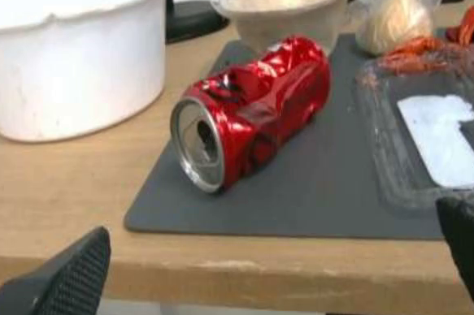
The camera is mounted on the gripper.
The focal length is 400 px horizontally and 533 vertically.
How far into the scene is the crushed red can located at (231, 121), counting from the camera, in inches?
approximately 10.5 inches

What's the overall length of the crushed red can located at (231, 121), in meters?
approximately 0.138 meters

